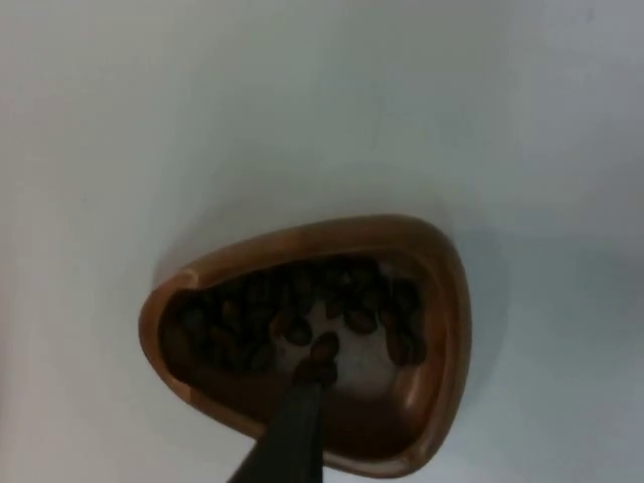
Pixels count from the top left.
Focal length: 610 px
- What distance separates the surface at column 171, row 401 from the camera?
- About 0.201 m.
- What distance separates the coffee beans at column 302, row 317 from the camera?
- About 0.188 m.
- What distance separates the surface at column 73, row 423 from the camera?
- About 0.203 m.
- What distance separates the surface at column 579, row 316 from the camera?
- About 0.193 m.
